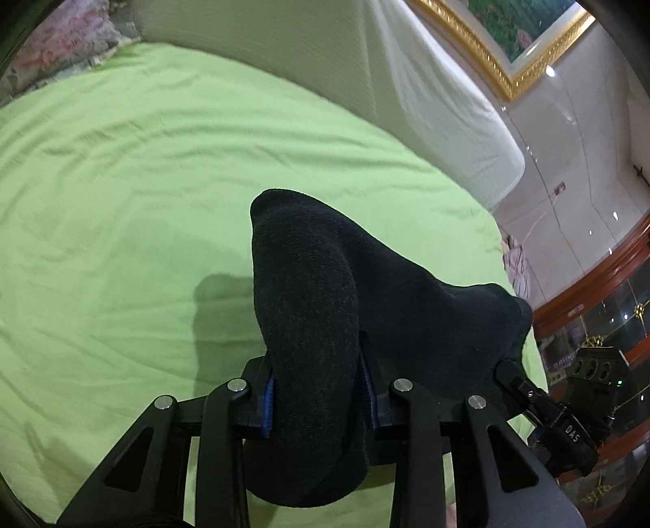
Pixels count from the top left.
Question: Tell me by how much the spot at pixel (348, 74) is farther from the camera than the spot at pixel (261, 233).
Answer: 27.5 cm more distance.

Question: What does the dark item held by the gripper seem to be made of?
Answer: It seems to be made of soft fabric.

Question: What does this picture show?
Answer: A black gripper holds a dark piece of cloth above a bed with a light green sheet, with a framed picture and a tiled surface in the background.

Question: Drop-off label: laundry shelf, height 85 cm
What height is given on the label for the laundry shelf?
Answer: The label gives a height of 85 cm.

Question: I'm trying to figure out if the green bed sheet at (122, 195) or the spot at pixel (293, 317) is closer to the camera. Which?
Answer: It looks like the spot at pixel (293, 317) is nearer.

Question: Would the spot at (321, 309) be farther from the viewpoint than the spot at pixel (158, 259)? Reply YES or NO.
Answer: NO

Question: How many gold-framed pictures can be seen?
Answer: There is one gold-framed picture.

